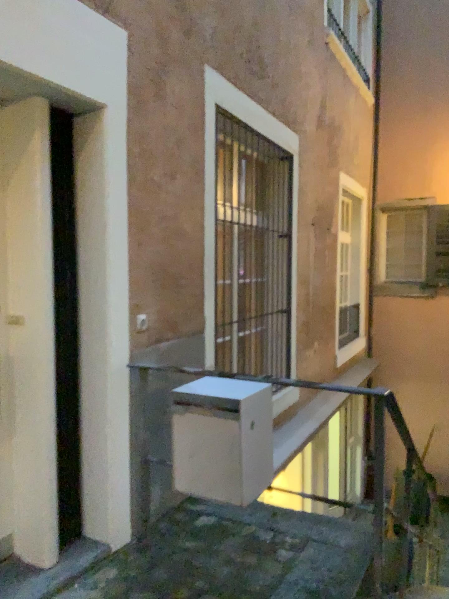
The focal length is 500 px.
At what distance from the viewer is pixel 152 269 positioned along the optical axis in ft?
8.58

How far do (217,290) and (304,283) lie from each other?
70.9 inches

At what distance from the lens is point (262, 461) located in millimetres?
1933

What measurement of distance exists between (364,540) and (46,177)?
2.24 meters

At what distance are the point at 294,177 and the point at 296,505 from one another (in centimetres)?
285

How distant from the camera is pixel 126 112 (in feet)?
7.83

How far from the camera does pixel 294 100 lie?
4555mm

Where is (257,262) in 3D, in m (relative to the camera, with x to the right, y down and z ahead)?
(0.26, -0.24, 3.87)

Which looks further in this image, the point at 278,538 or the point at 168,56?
the point at 168,56

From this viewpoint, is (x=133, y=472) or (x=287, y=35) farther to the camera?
(x=287, y=35)

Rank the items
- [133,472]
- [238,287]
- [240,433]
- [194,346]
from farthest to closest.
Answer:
[238,287], [194,346], [133,472], [240,433]

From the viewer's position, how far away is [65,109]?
2246 mm

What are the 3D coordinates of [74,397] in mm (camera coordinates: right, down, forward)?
(-702, 495, 2371)

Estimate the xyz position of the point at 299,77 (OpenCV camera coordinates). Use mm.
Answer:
(705, -2004, 4668)

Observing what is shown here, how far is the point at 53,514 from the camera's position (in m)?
2.27

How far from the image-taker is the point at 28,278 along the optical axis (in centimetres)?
214

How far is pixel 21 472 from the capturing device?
2.16 meters

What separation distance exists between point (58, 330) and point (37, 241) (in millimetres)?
391

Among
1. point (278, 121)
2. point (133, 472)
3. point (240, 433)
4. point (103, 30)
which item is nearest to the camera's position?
point (240, 433)

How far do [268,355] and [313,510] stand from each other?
150 cm

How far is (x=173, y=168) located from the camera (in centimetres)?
276

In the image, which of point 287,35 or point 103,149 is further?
point 287,35

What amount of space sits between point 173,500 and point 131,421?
66 centimetres
